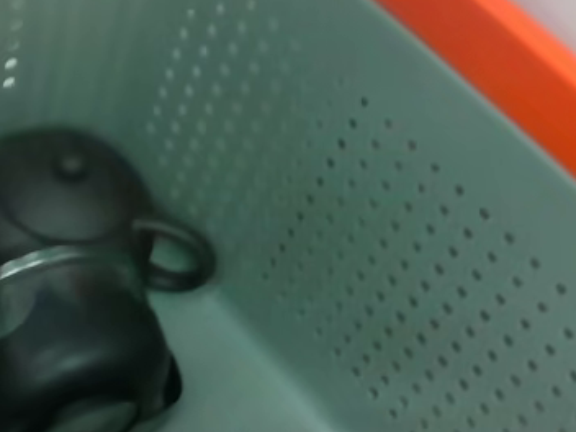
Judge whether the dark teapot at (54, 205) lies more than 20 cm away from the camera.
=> yes
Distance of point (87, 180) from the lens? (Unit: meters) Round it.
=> 0.37 m
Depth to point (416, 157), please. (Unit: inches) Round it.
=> 12 in
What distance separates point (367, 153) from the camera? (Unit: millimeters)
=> 322 mm
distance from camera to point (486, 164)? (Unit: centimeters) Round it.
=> 29 cm
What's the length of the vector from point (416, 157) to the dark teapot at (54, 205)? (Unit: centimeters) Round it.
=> 13 cm
